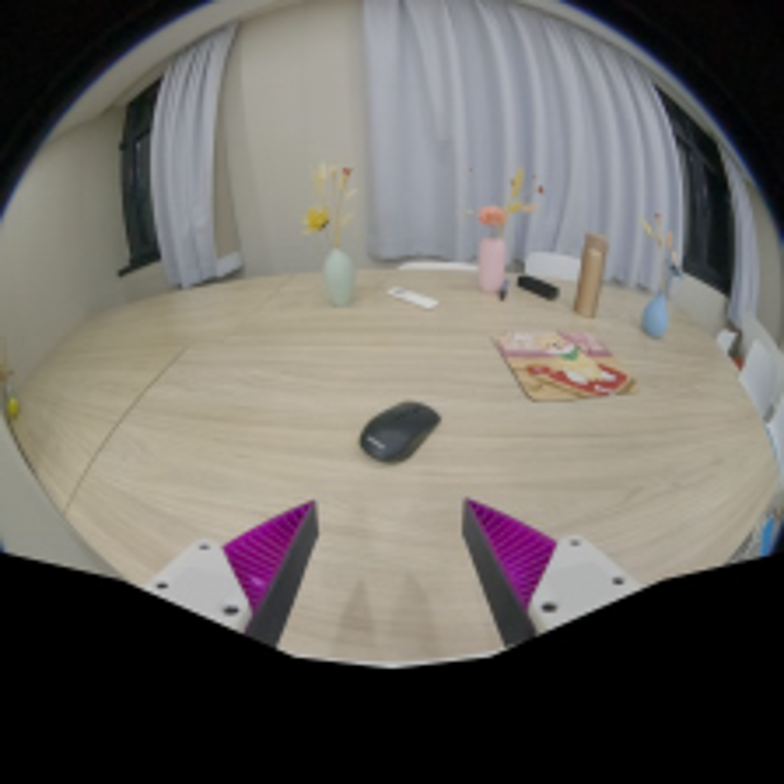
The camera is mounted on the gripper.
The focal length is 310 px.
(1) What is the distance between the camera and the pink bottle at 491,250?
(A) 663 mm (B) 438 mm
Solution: A
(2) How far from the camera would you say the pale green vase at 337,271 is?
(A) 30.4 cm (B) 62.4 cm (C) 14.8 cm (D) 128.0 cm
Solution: B
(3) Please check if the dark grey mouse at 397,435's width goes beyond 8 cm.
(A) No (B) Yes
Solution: A
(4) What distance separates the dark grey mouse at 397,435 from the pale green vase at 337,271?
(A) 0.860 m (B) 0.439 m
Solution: B
